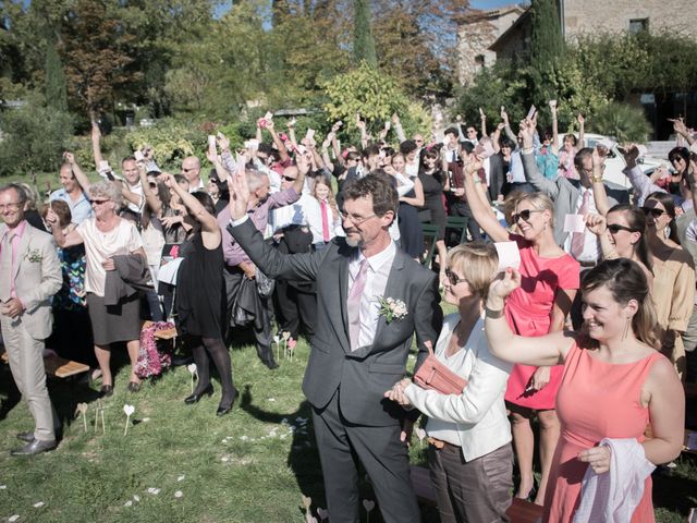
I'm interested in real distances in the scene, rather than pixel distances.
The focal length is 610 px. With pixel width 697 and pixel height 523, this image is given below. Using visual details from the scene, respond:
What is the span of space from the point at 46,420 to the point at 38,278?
1.31 meters

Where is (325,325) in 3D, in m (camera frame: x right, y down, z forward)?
(-0.14, 0.38, 3.59)

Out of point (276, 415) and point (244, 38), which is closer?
point (276, 415)

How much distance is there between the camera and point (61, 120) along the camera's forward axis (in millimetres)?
30406

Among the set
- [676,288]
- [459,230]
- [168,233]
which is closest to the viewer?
[676,288]

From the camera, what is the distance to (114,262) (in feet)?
20.5

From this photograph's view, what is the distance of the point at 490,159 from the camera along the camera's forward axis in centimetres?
1224

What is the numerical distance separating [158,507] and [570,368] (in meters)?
3.41

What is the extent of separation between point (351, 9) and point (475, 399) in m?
41.6

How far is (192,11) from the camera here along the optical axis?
47750 millimetres

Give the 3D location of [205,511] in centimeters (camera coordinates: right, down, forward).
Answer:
(-109, 190, 462)

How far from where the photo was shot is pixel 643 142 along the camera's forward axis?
85.0 feet

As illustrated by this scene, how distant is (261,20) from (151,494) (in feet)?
111

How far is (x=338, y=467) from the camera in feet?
11.9

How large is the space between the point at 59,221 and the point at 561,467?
581 centimetres

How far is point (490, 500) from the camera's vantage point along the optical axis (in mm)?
3080

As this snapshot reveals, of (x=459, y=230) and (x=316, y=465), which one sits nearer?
(x=316, y=465)

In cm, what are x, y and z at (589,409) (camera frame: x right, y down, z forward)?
(107, 66, 271)

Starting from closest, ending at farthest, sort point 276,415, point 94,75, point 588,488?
point 588,488 < point 276,415 < point 94,75

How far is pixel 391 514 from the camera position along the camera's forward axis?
349 cm

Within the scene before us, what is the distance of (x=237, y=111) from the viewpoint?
101 ft

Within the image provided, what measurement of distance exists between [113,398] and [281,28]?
1149 inches

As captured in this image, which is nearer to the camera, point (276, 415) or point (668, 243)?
point (668, 243)
